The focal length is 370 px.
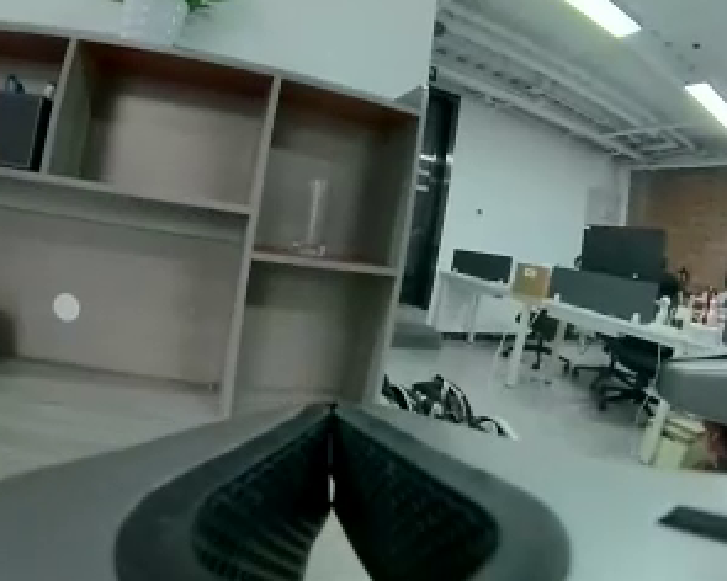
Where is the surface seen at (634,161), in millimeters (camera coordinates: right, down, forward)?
(3976, -1725, 4581)

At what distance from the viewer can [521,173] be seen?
401.5 cm

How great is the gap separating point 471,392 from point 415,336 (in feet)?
3.02

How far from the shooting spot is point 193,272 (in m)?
0.61

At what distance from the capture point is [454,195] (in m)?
3.77

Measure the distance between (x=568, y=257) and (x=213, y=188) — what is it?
487.6 centimetres

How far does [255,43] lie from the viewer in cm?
56.2

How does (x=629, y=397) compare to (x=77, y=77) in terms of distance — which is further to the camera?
(x=629, y=397)

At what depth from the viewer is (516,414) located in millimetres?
2439

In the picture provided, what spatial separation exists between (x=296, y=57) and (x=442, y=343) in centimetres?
359.3

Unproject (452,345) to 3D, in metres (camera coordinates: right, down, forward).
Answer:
(0.915, 0.583, 3.862)

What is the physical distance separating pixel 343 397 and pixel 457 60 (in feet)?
11.63

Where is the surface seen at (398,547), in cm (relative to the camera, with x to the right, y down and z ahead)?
(0.9, 6.4, 8.5)

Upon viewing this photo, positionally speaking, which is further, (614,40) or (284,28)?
(614,40)

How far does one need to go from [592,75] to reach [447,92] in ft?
4.79

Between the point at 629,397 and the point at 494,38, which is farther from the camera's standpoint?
the point at 629,397

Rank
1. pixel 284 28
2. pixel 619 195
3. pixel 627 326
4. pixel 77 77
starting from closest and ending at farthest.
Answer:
pixel 77 77 < pixel 284 28 < pixel 627 326 < pixel 619 195

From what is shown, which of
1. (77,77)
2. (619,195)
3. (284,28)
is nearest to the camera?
(77,77)

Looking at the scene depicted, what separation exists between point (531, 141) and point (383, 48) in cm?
406.1

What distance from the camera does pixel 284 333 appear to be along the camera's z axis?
69.9 cm

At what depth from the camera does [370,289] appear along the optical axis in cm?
69.3

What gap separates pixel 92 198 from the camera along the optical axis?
19.89 inches

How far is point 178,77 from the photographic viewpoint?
496mm
